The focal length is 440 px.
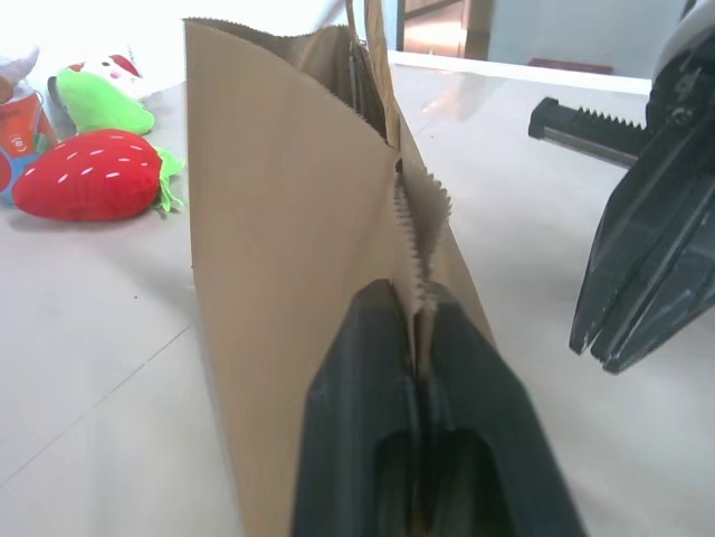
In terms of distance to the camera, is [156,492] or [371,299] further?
[156,492]

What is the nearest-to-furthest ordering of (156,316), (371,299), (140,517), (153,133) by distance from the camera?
(371,299) → (140,517) → (156,316) → (153,133)

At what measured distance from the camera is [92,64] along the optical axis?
0.48m

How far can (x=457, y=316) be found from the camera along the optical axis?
0.07 m

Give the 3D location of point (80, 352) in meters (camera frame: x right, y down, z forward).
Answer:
(-0.151, 0.046, 0.238)

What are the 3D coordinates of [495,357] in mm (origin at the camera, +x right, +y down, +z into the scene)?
(20, 13, 67)

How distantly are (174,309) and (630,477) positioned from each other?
245 mm

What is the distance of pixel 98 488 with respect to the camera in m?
0.18

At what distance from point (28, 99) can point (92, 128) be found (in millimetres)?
113

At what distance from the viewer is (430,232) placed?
79mm

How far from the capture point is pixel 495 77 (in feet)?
2.22

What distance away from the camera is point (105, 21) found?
55.9 centimetres

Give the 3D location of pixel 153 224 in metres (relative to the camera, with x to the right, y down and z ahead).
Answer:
(-0.162, -0.035, 0.349)

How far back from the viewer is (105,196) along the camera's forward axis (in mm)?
330

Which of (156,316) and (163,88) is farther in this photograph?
(163,88)

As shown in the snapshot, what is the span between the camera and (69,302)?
0.27m

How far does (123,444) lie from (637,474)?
0.22m

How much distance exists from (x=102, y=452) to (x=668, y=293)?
0.22 metres

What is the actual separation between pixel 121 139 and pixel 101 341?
0.615 ft

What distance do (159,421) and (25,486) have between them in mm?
54

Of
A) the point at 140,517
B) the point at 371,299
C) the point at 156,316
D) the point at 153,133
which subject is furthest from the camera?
the point at 153,133

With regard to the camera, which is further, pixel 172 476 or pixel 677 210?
pixel 172 476

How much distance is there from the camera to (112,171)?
13.10 inches
